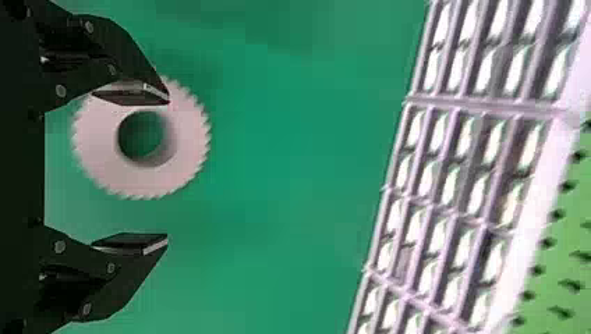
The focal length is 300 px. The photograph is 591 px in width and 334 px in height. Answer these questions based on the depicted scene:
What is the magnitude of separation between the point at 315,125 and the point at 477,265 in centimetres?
31.3

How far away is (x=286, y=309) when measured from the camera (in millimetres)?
483

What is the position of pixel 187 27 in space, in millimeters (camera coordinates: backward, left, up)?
(-300, 110, 144)

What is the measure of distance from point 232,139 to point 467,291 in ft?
1.34

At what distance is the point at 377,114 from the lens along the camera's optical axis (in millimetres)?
507

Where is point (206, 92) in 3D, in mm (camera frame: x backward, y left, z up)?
(-326, 97, 84)

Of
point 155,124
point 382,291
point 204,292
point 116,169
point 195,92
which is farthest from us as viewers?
point 382,291

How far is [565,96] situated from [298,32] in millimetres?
341

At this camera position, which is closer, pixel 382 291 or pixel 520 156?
pixel 520 156

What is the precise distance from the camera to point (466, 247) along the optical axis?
45.0 cm

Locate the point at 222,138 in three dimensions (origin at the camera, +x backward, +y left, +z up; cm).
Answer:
(-34.8, 8.6, 3.6)

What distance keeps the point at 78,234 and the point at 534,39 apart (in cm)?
57.7

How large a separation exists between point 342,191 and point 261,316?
0.757ft

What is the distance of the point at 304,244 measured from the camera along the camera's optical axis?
47.3 cm

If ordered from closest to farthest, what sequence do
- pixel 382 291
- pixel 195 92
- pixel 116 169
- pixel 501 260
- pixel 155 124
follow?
pixel 116 169 → pixel 155 124 → pixel 195 92 → pixel 501 260 → pixel 382 291

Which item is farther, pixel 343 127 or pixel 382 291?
pixel 382 291

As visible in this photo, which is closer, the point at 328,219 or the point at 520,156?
the point at 520,156

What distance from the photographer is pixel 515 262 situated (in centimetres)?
43.5

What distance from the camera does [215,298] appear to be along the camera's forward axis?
0.39 meters

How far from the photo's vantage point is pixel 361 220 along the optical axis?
554mm

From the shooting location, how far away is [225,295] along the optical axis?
398 mm

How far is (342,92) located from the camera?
44.8 cm

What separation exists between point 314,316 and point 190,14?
0.50 meters
